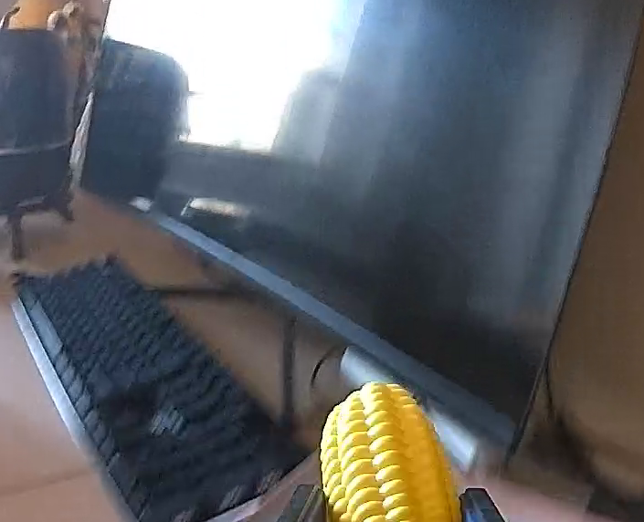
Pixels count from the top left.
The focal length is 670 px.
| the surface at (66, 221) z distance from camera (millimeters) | 1021 |
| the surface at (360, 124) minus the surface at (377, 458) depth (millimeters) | 361 |
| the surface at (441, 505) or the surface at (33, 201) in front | surface at (441, 505) |
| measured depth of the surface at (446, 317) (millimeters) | 428 |
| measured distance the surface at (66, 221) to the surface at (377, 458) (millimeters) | 988 |
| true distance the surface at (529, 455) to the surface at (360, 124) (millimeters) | 289 |
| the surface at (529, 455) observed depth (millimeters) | 511 |
